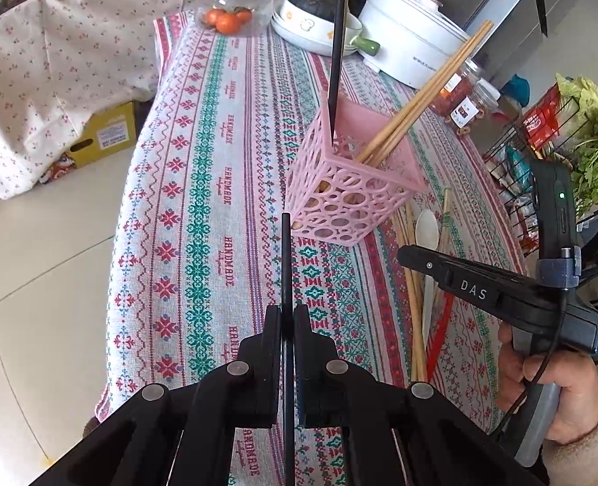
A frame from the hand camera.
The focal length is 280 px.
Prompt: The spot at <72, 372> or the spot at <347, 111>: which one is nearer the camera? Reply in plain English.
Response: The spot at <347, 111> is closest.

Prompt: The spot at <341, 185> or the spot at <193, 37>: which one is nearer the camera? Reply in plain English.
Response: The spot at <341, 185> is closest.

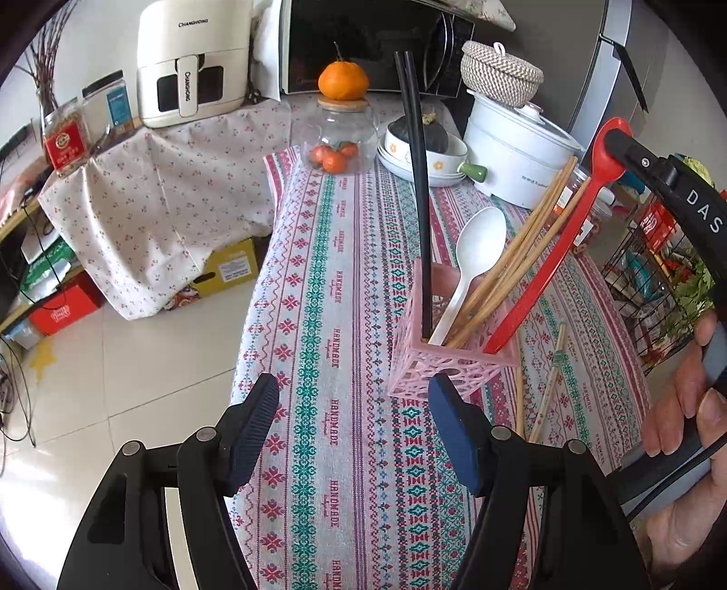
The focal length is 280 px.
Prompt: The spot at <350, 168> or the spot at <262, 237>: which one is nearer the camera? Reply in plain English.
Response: The spot at <350, 168> is closest.

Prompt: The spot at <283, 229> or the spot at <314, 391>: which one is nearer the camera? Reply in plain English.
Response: The spot at <314, 391> is closest.

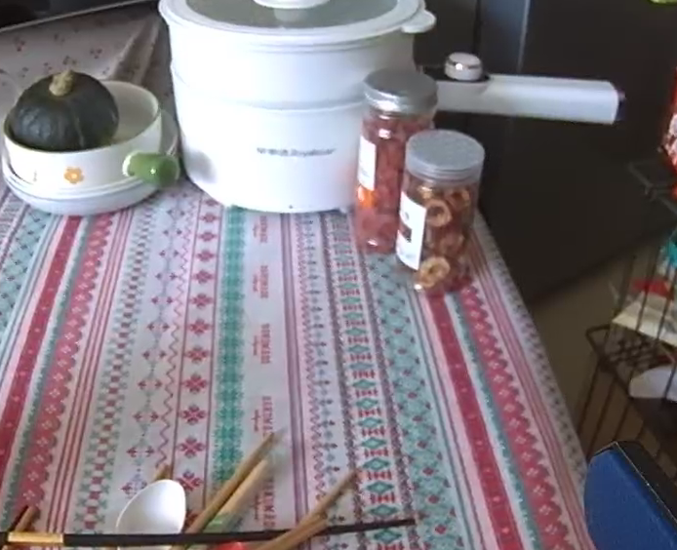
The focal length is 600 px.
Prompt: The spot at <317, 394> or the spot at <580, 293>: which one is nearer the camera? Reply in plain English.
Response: The spot at <317, 394> is closest.

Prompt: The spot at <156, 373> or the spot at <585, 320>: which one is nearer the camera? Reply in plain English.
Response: The spot at <156, 373> is closest.

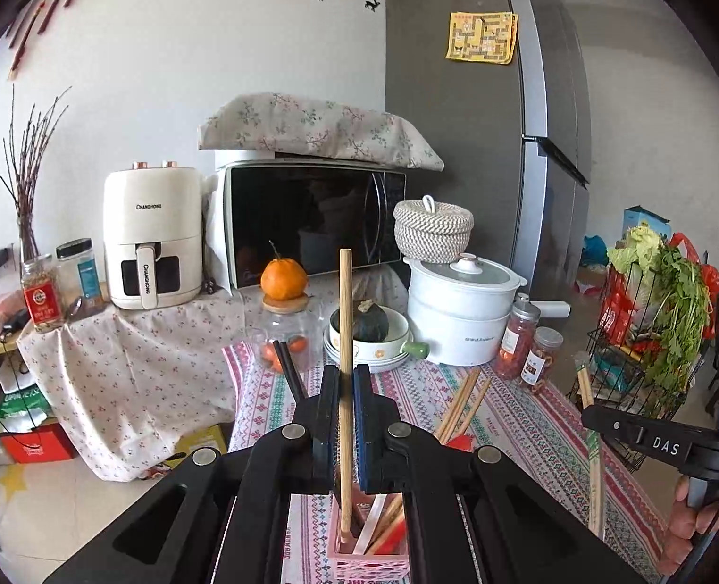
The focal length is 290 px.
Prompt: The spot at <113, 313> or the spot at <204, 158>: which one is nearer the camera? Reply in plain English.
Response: The spot at <113, 313> is closest.

